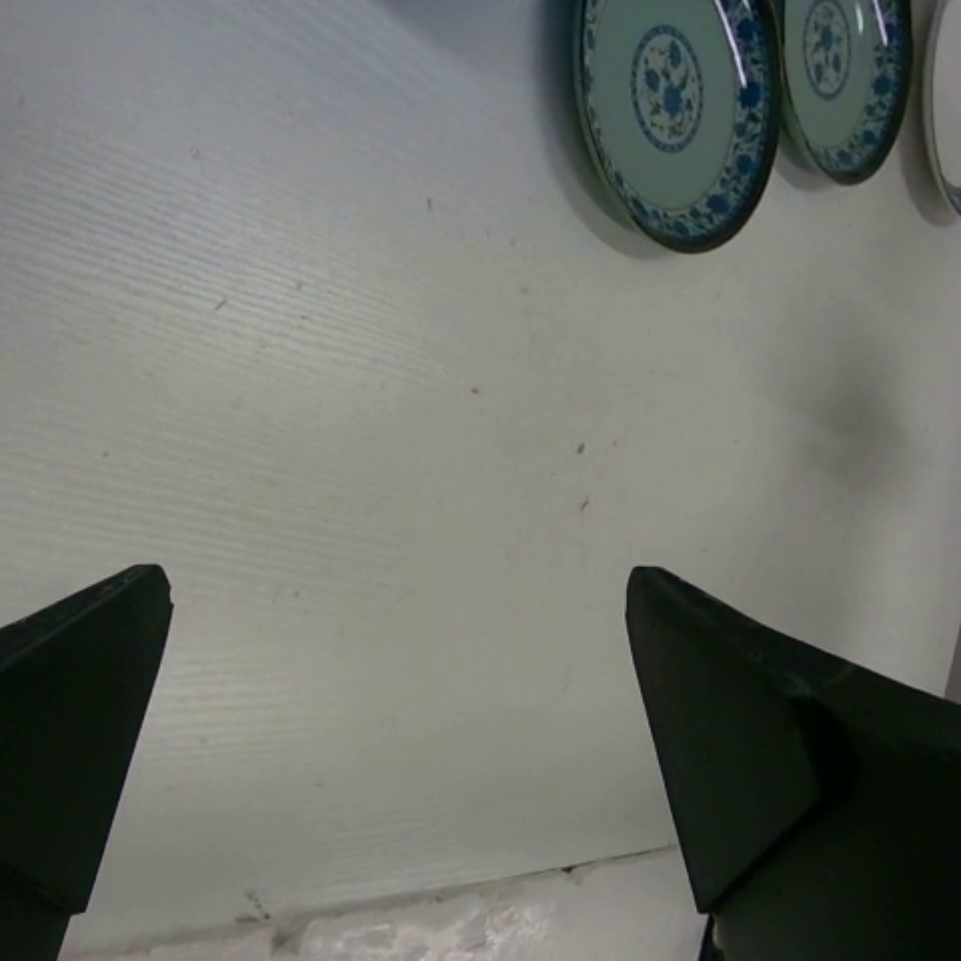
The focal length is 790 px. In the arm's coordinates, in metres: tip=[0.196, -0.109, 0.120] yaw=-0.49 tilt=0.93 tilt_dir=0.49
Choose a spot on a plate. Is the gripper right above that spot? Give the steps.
Plate: pixel (675, 75)
Going straight down, the gripper lands at: (192, 498)
Error right in the picture ≈ 0.230 m
Error up in the picture ≈ 0.168 m
Picture right, in the arm's axes = (cos(yaw), sin(yaw)) = (cos(-0.49), sin(-0.49)) = (0.882, -0.471)
Picture up, in the arm's axes = (-sin(yaw), cos(yaw)) = (0.471, 0.882)
Move = error right × picture right + error up × picture up = 0.230 × (0.882, -0.471) + 0.168 × (0.471, 0.882) = (0.282, 0.040) m
New position = tip + move = (0.196, -0.109) + (0.282, 0.040) = (0.478, -0.069) m
Distance to move = √(0.282² + 0.040²) = 0.285 m
Lined up (within 0.02 m)? 0.285 ≥ 0.02, so no
